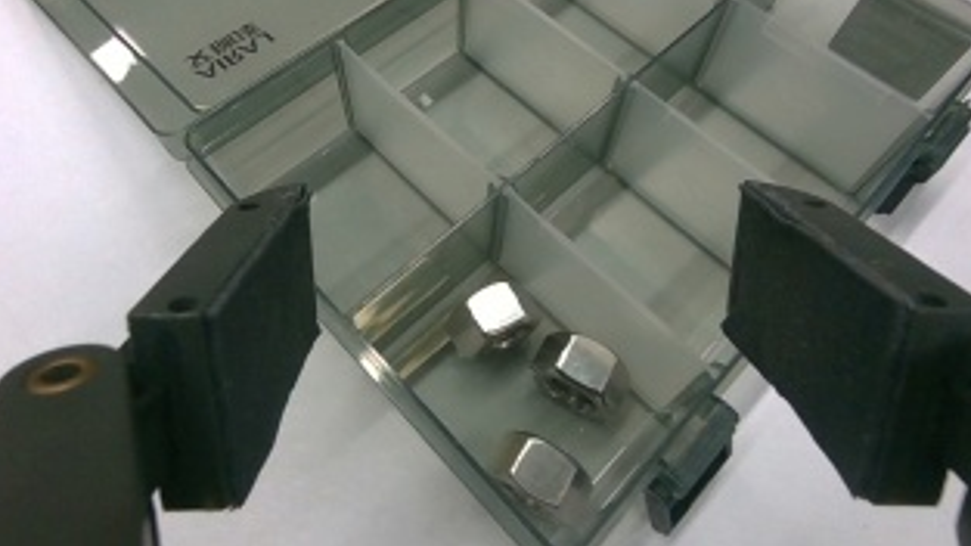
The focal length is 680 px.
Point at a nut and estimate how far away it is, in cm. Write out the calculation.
Pixel: (578, 370)
Edge pixels: (537, 352), (623, 395)
Apparent size = √((623 − 537)² + (395 − 352)²) = 96 px
Real size ≈ 2.3 cm
Depth = focal length × real size / apparent size = 680 × 2.3 / 96 = 16.3 cm
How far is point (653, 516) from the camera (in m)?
0.153
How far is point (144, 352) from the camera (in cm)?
6.6
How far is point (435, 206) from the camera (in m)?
0.205
